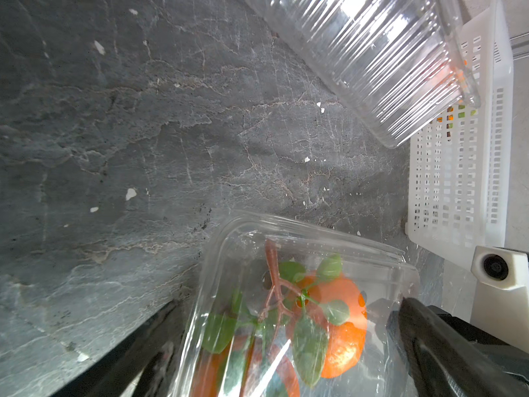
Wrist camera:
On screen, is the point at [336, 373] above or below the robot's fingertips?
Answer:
below
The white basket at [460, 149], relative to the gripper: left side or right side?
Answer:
right
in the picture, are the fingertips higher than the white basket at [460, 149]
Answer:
no
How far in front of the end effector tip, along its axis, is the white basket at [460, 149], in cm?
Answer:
22.3
